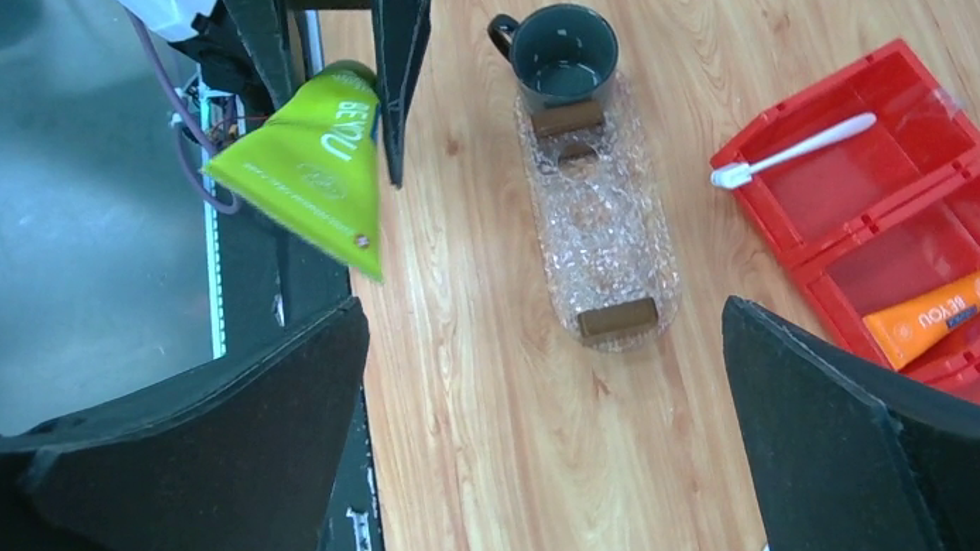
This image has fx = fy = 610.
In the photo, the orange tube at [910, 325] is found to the right of the gripper.
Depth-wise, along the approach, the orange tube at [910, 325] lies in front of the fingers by 0.174 meters.
